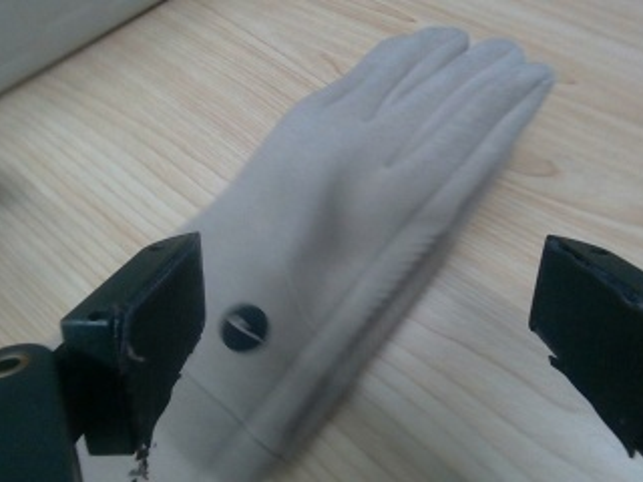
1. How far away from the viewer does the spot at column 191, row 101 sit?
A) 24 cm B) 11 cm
A
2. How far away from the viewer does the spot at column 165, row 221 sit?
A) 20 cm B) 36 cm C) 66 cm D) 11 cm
A
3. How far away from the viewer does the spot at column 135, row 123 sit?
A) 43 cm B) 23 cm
B
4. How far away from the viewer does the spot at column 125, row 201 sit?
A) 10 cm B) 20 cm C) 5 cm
B
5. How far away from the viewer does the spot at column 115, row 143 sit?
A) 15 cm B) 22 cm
B
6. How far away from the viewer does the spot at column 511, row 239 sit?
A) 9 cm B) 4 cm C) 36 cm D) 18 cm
D
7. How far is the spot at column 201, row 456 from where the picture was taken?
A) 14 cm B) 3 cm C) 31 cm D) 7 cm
A
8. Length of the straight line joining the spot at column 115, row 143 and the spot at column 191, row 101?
5 cm
